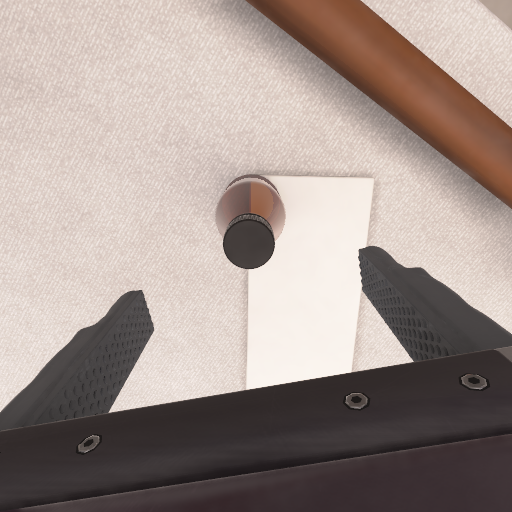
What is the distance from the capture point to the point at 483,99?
1.069 feet

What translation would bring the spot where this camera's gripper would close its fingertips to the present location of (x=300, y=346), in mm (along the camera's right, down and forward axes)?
(51, 82, 211)

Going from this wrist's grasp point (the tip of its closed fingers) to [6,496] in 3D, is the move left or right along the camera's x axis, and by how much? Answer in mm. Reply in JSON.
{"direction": "left", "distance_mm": 40}

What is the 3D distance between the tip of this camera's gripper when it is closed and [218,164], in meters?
0.19

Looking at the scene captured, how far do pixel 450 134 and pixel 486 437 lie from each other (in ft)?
0.86

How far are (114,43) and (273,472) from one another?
359 millimetres

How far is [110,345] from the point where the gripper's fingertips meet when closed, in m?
0.07

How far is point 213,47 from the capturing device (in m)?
0.31

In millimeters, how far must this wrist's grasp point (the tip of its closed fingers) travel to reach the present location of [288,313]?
207

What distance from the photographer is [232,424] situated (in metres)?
0.07

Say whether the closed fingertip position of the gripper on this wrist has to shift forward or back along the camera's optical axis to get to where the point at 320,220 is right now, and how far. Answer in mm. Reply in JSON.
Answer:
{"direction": "forward", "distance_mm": 169}

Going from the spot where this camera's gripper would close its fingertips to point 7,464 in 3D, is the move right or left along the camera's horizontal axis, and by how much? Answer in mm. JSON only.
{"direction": "left", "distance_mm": 45}

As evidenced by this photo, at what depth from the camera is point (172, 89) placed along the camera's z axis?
1.057 ft

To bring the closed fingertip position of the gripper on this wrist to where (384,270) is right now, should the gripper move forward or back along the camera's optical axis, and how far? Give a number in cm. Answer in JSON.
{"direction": "back", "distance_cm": 3.9}

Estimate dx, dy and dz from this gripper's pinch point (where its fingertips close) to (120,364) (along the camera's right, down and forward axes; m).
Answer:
(-0.054, 0.026, -0.039)

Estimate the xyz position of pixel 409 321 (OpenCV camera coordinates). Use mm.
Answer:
(52, 22, 121)

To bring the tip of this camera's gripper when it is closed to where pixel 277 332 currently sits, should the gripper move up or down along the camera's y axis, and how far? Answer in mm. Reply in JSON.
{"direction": "down", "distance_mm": 65}

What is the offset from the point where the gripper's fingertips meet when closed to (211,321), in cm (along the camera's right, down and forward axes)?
(-4.7, 5.4, 20.6)

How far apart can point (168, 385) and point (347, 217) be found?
0.905ft

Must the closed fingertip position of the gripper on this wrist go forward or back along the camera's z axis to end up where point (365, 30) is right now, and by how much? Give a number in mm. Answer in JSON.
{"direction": "forward", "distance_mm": 53}
